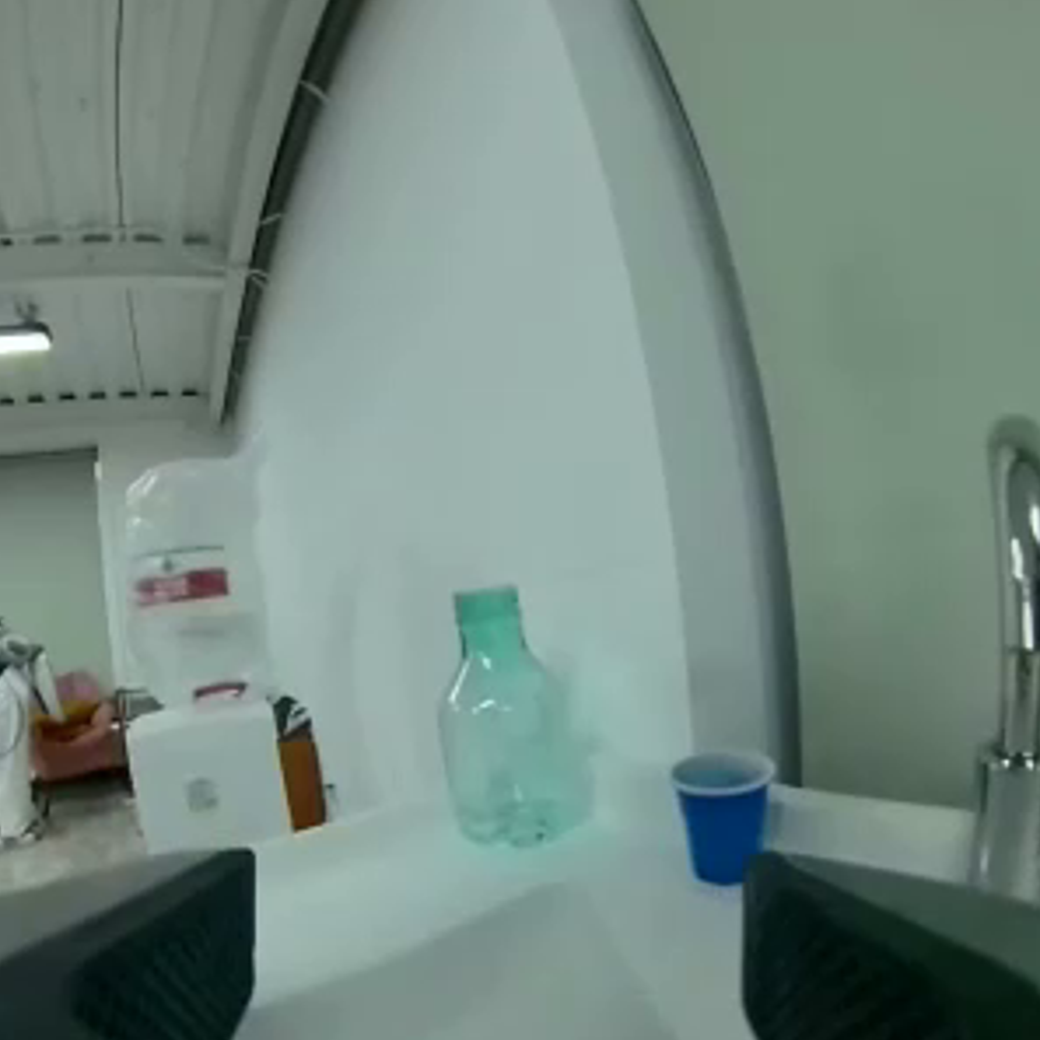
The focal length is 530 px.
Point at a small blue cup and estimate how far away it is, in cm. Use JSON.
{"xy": [730, 817], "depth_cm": 31.1}
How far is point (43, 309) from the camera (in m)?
2.251
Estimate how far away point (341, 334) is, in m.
1.245
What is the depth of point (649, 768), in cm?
46.7
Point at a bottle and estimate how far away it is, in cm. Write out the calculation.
Location: (505, 723)
Edges: (442, 727), (566, 707)
Apparent span = sqrt((566 - 442)^2 + (727 - 707)^2) = 126 px
Real span: about 11.8 cm
Depth = focal length * real span / apparent span = 530 * 11.8 / 126 = 49.6 cm
